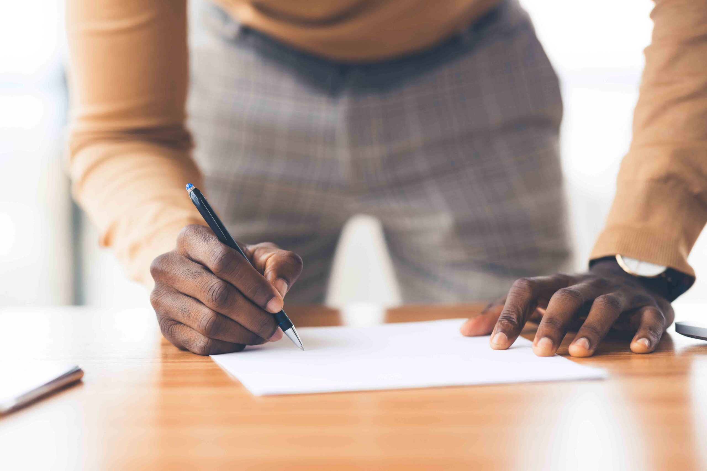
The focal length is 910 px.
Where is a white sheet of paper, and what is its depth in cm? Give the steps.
Pixel: (392, 361)
Endpoints: (214, 359), (601, 370)
Apparent span = √((601 - 214)² + (370 - 359)²) = 387 px
Physical span ≈ 25.6 cm
Depth = focal length × physical span / apparent span = 910 × 25.6 / 387 = 60.2 cm
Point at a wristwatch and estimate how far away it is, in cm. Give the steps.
Pixel: (655, 276)
Endpoints: (592, 260), (687, 289)
Apparent span = √((687 - 592)² + (289 - 260)²) = 99 px
Physical span ≈ 7.9 cm
Depth = focal length × physical span / apparent span = 910 × 7.9 / 99 = 72.6 cm
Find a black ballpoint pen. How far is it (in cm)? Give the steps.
Pixel: (233, 245)
Endpoints: (188, 183), (302, 350)
Apparent span = √((302 - 188)² + (350 - 183)²) = 202 px
Physical span ≈ 14.1 cm
Depth = focal length × physical span / apparent span = 910 × 14.1 / 202 = 63.5 cm
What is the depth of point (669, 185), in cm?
74.5
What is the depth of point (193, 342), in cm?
64.3
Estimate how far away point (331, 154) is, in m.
1.048
